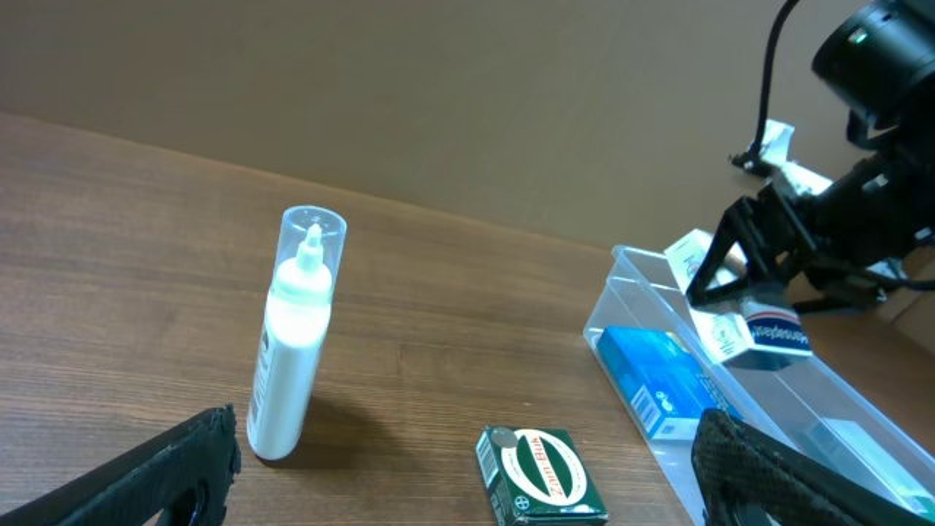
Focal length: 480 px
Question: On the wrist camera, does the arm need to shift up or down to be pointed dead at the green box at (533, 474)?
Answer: down

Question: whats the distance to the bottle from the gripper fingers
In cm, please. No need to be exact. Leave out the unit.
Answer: 15

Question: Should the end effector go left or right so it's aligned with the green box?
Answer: right

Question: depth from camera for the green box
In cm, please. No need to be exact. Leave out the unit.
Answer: 28

